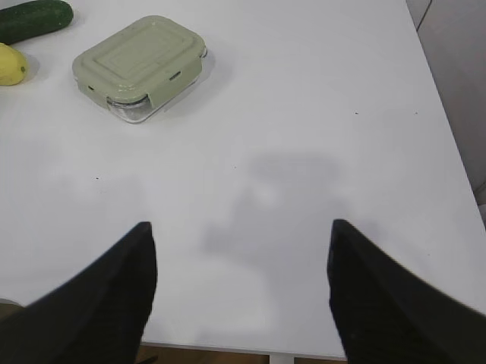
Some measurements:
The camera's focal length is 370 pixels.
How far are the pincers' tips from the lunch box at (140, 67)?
It's 33.9 centimetres.
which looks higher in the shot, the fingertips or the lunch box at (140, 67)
The lunch box at (140, 67) is higher in the shot.
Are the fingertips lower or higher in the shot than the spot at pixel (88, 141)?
In the shot, the fingertips appear lower than the spot at pixel (88, 141).
